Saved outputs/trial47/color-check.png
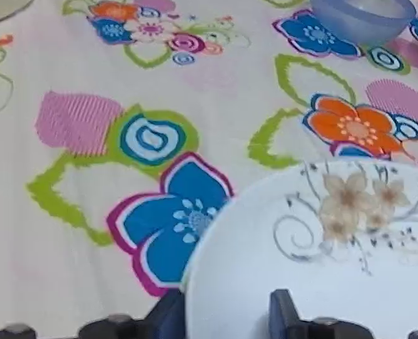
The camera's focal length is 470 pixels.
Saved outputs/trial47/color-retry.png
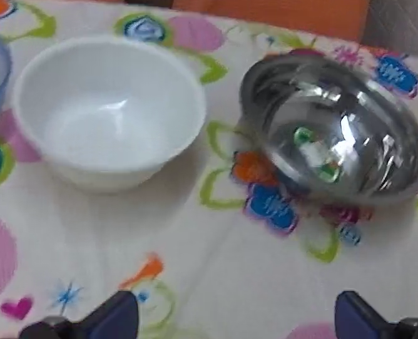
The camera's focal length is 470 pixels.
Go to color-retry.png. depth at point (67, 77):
29 cm.
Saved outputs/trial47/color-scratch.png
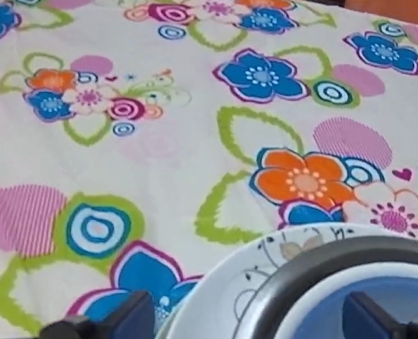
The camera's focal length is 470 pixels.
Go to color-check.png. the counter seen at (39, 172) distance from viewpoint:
23 cm.
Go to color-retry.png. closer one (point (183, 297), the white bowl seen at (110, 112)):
Point (183, 297).
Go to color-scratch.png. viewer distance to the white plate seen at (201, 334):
17 cm.
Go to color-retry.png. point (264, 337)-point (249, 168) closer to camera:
Point (264, 337).
